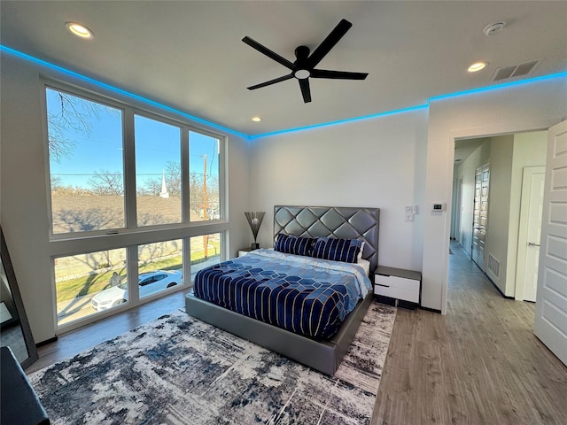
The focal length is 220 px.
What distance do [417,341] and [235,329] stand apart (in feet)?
6.86

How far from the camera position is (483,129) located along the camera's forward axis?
2859 mm

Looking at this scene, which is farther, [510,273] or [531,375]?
[510,273]

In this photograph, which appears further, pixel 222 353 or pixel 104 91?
pixel 104 91

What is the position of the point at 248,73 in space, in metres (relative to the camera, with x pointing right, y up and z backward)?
(-0.40, 1.58, -2.54)

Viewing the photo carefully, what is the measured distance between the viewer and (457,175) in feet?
28.2

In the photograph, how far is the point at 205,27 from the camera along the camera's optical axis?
189cm

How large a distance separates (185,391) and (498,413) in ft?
7.96

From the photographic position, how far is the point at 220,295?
270cm

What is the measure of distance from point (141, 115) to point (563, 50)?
16.2 ft

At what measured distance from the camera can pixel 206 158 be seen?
14.7 feet

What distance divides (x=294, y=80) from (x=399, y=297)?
332 centimetres

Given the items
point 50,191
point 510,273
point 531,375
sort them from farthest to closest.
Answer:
point 510,273, point 50,191, point 531,375

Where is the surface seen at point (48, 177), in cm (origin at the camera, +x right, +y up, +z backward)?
(-268, 40, -255)

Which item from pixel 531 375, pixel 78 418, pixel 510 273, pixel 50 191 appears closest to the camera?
pixel 78 418

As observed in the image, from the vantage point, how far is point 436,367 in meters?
2.13

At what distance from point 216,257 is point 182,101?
2.96 m

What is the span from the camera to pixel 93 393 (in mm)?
1828

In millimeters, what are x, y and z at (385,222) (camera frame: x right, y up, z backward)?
(1737, -173, -3801)

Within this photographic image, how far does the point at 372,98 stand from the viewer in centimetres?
317

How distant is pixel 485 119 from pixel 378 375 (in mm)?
3267

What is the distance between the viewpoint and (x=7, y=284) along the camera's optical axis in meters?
2.16
